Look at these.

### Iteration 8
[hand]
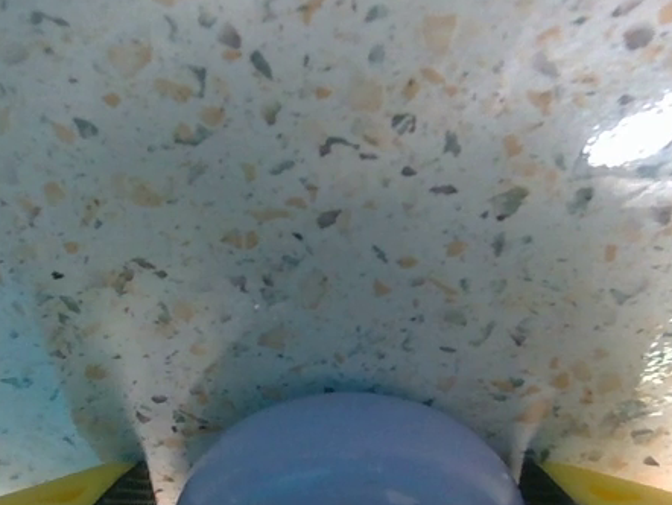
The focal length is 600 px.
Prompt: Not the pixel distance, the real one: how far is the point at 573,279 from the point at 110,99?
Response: 5.7 cm

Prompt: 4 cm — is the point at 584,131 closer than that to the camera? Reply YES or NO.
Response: NO

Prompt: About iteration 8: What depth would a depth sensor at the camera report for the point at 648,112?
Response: 6.3 cm

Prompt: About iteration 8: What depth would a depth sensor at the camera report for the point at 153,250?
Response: 7.2 cm


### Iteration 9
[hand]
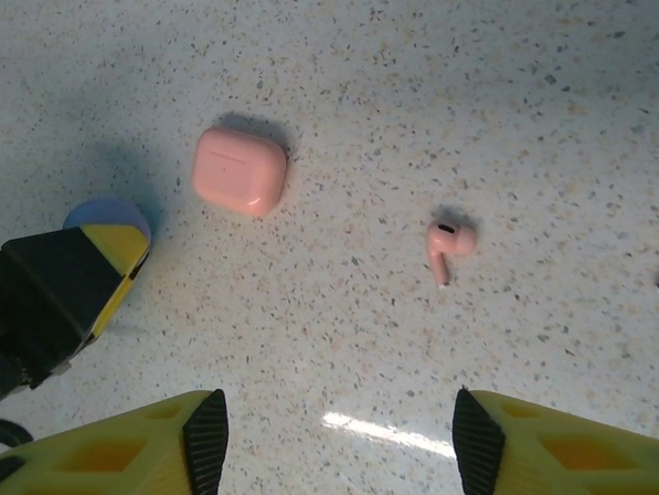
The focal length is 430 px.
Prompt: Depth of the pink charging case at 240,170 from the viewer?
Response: 23.8 cm

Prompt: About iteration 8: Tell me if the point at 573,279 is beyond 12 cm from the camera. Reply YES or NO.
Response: NO

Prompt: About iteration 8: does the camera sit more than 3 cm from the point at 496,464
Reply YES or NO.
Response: YES

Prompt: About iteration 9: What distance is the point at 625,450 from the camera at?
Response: 6.3 cm

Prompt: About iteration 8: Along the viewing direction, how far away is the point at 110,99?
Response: 6.3 cm

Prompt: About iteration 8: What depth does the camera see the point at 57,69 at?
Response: 6.2 cm

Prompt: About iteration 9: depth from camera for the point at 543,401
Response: 19.3 cm

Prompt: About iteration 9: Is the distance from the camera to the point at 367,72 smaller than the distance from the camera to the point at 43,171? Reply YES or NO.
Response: YES

